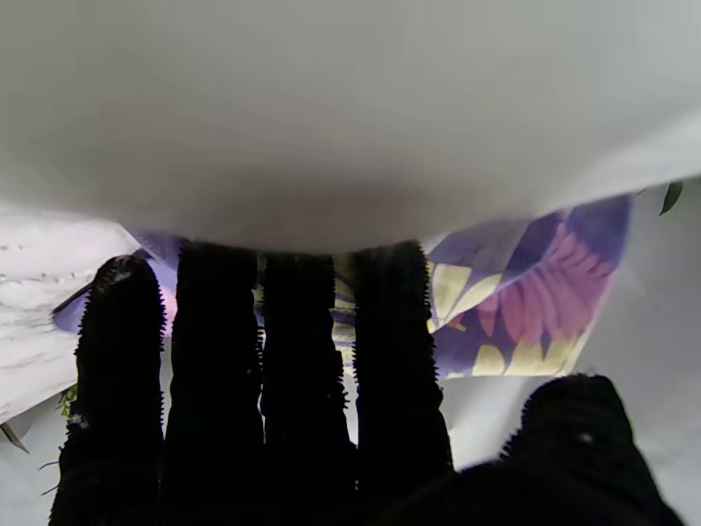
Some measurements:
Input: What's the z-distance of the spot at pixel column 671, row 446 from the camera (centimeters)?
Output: 69.5
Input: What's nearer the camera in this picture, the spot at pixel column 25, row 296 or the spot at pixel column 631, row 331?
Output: spot at pixel column 25, row 296
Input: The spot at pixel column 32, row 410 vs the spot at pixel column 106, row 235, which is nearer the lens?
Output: spot at pixel column 106, row 235
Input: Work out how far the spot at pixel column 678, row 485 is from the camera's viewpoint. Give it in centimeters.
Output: 67.5
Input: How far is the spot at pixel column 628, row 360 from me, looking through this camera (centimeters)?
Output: 75.7
